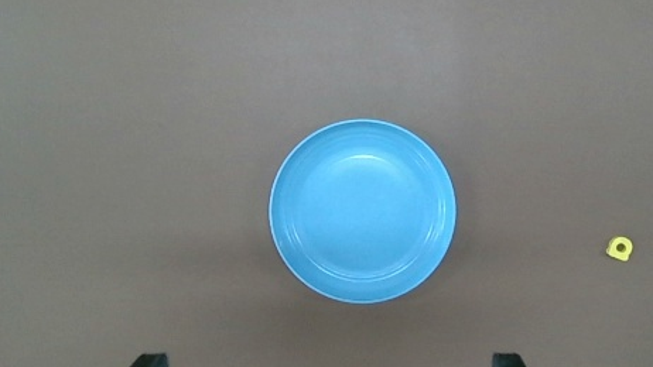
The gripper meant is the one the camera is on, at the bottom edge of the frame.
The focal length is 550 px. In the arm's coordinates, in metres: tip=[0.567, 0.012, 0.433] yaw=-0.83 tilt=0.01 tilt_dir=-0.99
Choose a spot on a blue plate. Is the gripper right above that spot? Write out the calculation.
Blue plate: pixel (363, 201)
Going straight down, the gripper lands at: (353, 180)
Error right in the picture ≈ 0.011 m
Error up in the picture ≈ -0.022 m
Picture right, in the arm's axes = (cos(yaw), sin(yaw)) = (cos(-0.83), sin(-0.83)) = (0.675, -0.738)
Picture up, in the arm's axes = (-sin(yaw), cos(yaw)) = (0.738, 0.675)
Move = error right × picture right + error up × picture up = 0.011 × (0.675, -0.738) + (-0.022) × (0.738, 0.675) = (-0.009, -0.023) m
New position = tip + move = (0.567, 0.012) + (-0.009, -0.023) = (0.558, -0.011) m
Length of the move = √((-0.009)² + (-0.023)²) = 0.025 m
Lined up (within 0.02 m)? 0.025 ≥ 0.02, so no
